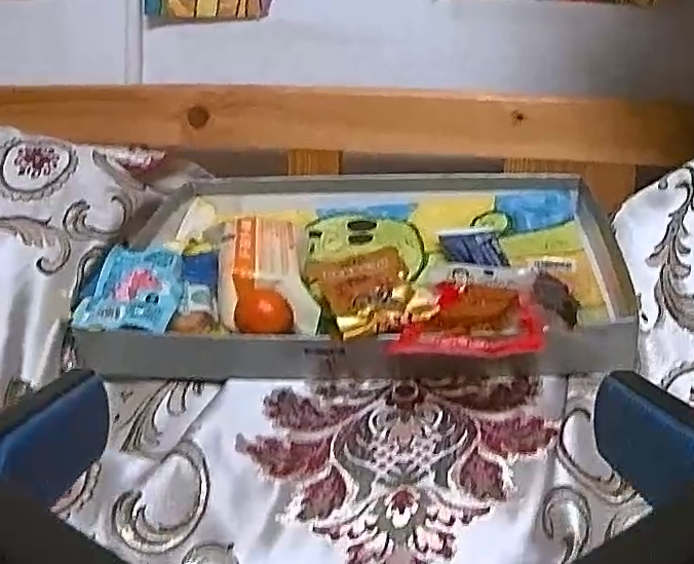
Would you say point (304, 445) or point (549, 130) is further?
point (549, 130)

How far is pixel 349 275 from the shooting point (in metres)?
0.477

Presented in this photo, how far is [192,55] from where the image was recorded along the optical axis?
707 millimetres

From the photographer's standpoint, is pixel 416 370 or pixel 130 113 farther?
pixel 130 113

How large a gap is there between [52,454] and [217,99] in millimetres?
579

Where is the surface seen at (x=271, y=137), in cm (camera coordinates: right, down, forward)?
(-6.6, -12.5, 65.1)

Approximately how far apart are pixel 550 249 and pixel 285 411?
26.0cm

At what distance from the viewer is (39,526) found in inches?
2.69

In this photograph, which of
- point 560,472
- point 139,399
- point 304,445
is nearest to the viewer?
point 560,472

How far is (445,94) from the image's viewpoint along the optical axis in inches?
24.45

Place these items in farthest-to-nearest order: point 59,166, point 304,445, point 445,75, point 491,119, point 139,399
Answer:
1. point 445,75
2. point 491,119
3. point 59,166
4. point 139,399
5. point 304,445

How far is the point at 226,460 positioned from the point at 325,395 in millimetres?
73

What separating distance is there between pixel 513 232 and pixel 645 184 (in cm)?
13.1

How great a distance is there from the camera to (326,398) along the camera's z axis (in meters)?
0.429

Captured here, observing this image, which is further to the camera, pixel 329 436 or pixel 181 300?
pixel 181 300

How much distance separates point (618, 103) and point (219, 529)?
46.3 cm

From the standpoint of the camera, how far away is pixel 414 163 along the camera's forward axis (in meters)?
0.642

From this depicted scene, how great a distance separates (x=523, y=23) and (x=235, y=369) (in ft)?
1.370

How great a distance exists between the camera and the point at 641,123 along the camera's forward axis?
601 millimetres

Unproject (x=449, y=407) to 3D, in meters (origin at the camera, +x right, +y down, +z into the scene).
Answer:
(0.055, 0.069, 0.409)

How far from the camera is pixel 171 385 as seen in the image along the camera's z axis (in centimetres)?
47.0

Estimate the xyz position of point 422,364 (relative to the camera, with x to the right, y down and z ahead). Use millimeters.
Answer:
(43, 47, 431)

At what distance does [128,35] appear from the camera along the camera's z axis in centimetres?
70.9
